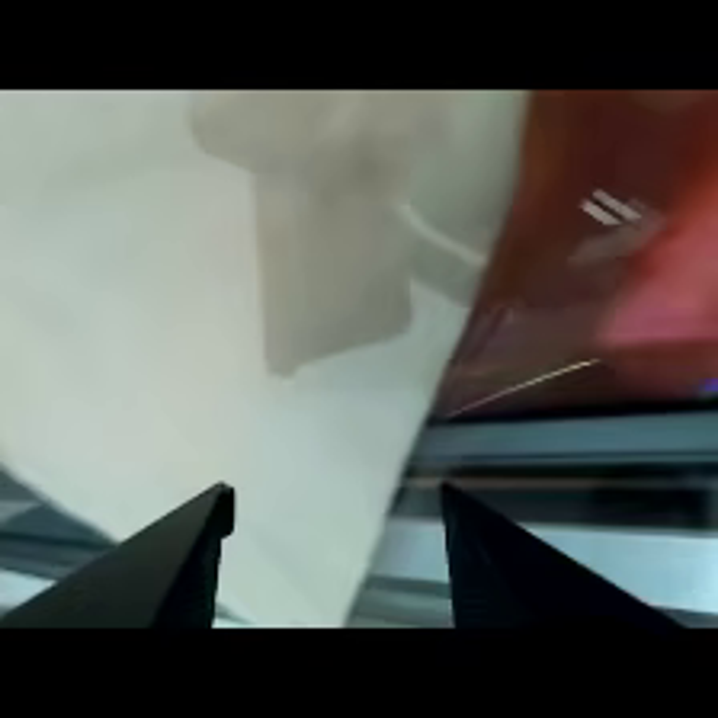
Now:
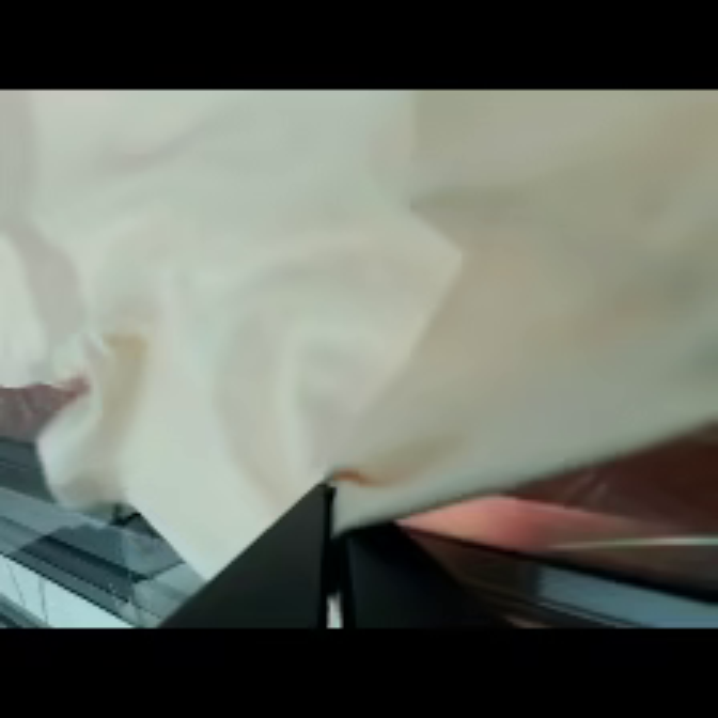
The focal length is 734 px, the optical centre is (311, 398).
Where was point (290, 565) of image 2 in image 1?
on the gripper
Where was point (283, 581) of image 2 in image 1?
on the gripper
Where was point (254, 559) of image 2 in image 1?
on the gripper
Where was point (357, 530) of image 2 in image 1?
on the gripper
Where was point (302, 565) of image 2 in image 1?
on the gripper
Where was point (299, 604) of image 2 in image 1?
on the gripper
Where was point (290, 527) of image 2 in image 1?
on the gripper
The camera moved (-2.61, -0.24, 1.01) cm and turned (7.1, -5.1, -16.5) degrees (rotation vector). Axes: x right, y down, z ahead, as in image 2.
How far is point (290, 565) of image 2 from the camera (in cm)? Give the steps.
In image 1: it moves with the camera, so can't triangulate
Depth by eye ≈ 12.2 cm
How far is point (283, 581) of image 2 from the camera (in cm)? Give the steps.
In image 1: it moves with the camera, so can't triangulate
Depth by eye ≈ 11.6 cm
